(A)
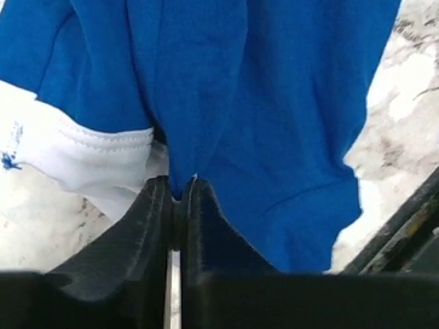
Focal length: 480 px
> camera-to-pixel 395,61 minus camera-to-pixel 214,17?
3.3 cm
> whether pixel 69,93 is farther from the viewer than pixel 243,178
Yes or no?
no
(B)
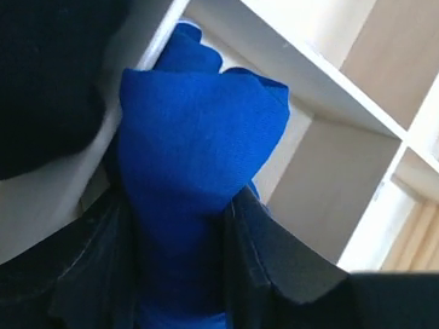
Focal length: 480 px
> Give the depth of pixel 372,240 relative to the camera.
26.9 cm
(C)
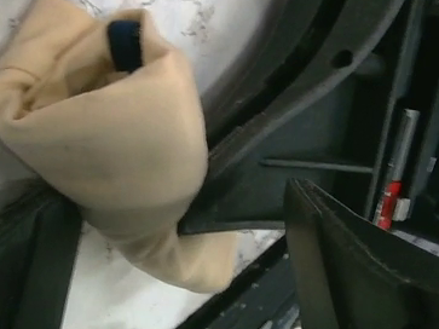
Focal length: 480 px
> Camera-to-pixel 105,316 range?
18.8 cm
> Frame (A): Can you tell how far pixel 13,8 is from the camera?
14.3 cm
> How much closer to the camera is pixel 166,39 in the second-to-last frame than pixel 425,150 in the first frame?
8.5 cm
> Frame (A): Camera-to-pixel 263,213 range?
18.2 cm
